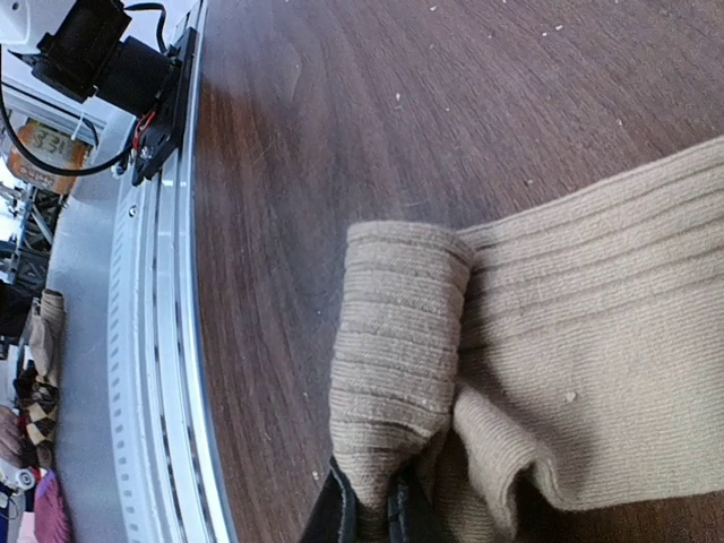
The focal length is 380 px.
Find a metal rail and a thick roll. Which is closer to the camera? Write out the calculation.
Metal rail: at (148, 373), depth ≈ 18.8 cm
Thick roll: at (396, 339), depth ≈ 7.9 cm
Depths: 7.9 < 18.8
Closer to the camera: thick roll
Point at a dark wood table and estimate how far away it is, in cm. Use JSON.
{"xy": [339, 113], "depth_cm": 14.2}
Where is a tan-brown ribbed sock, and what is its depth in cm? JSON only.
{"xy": [566, 339], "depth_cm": 7.9}
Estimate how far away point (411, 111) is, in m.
0.121
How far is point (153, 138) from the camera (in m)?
0.255
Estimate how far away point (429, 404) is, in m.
0.075
